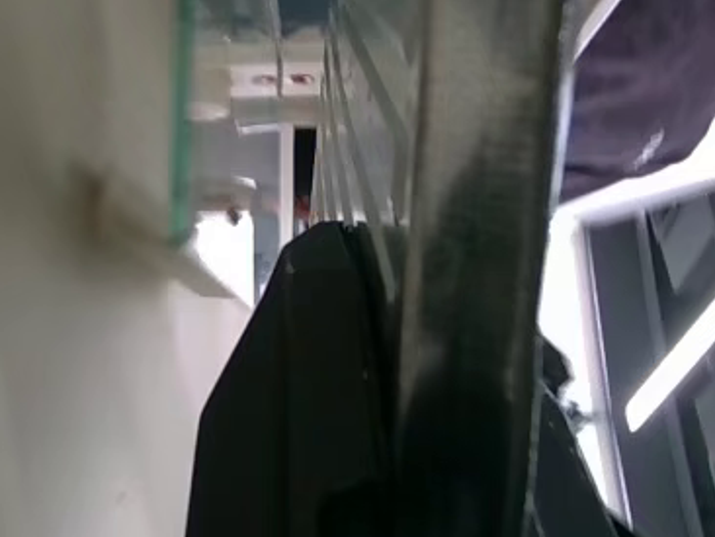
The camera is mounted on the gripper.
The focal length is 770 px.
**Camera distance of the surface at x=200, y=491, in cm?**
6.2cm.

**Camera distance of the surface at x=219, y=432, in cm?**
6.4cm.

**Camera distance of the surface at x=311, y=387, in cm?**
6.5cm.

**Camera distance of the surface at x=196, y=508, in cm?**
6.1cm.

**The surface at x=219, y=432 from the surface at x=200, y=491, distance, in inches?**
0.2in.

